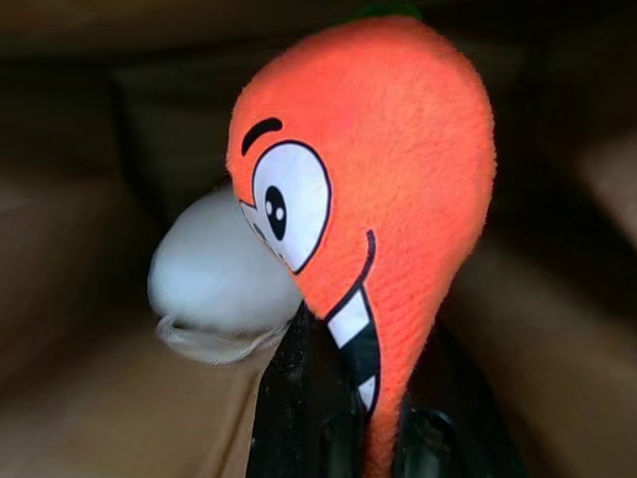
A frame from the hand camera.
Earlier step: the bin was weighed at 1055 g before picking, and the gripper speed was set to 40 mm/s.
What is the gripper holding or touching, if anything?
It is holding an orange plush toy with a cartoon face.

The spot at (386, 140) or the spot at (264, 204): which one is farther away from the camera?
Between the spot at (264, 204) and the spot at (386, 140), the one that lies farther from the camera is the spot at (264, 204).

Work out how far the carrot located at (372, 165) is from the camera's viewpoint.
The carrot located at (372, 165) has a depth from the camera of 6.3 centimeters.

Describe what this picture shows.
A dark gripper holds an orange plush toy with a cartoon face inside a dim, brownish space, with a round white object behind it.

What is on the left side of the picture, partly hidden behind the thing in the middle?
A round, soft-looking white object

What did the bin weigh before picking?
1055 g

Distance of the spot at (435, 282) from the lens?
The spot at (435, 282) has a depth from the camera of 6.3 centimeters.

